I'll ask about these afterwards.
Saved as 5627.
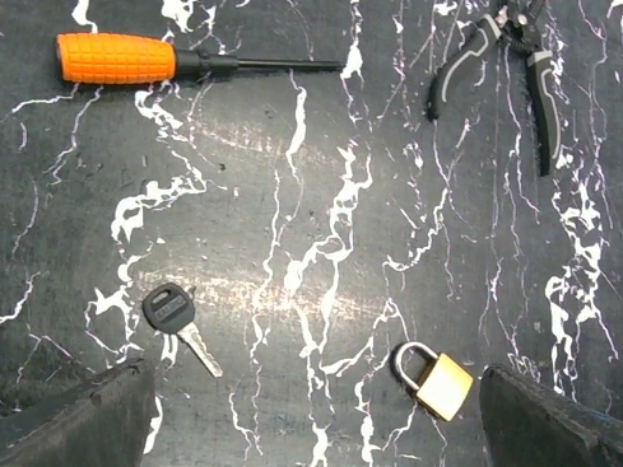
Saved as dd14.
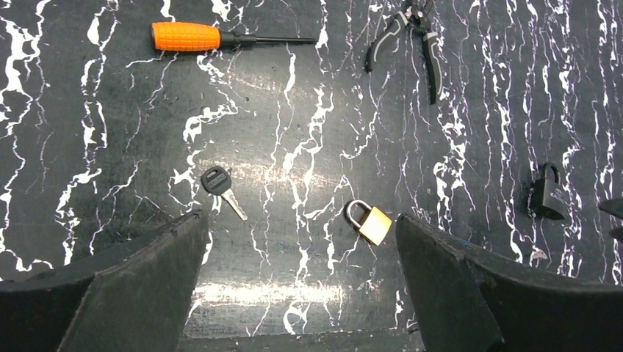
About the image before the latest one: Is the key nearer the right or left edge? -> left
